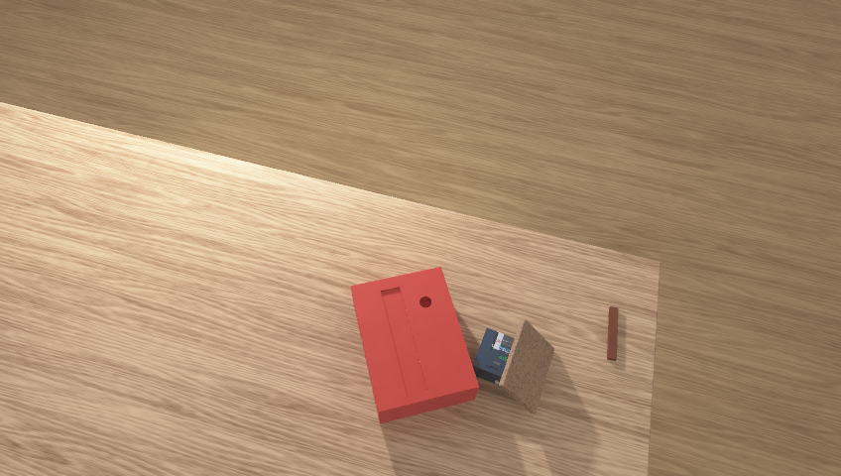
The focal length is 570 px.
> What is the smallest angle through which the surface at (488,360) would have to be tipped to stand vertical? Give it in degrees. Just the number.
90
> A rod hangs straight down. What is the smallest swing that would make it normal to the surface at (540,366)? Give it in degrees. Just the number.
46
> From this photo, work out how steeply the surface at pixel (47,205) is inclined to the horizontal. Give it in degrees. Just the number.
0
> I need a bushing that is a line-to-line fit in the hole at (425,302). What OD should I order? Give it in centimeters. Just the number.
2
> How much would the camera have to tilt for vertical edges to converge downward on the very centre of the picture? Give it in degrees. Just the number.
32
